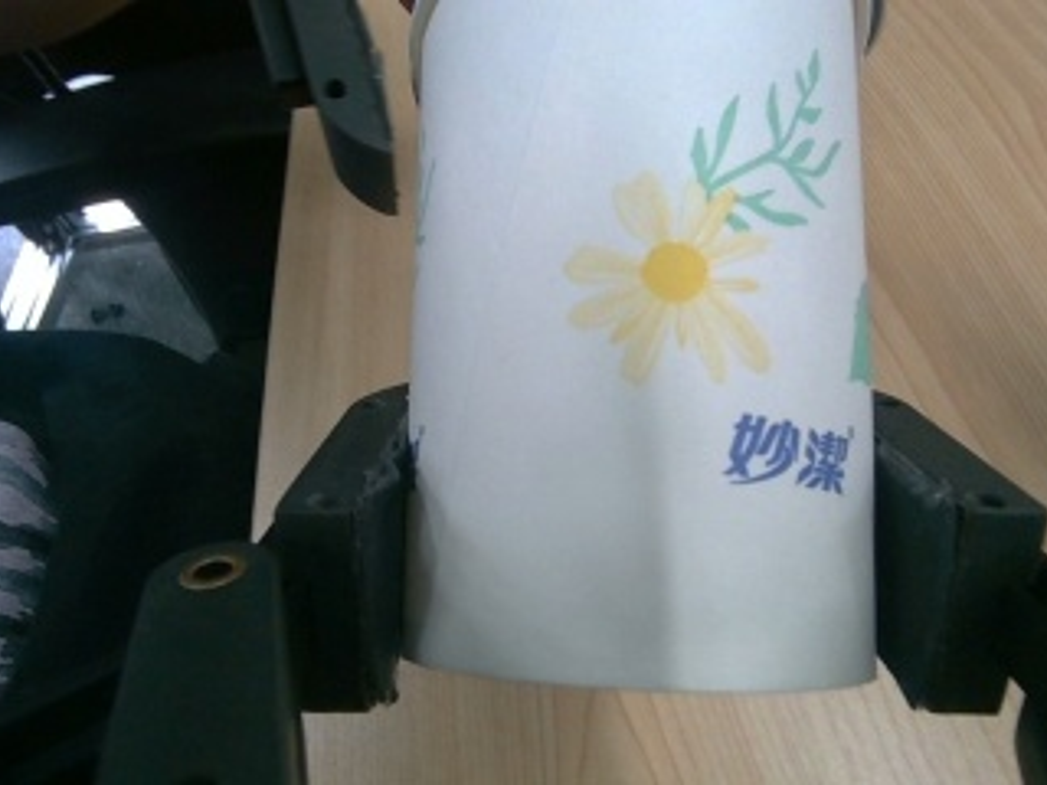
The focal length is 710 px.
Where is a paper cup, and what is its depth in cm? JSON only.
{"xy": [639, 557], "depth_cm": 6.8}
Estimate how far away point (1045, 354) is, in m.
0.238
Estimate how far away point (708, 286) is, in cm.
6.9
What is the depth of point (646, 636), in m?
0.067
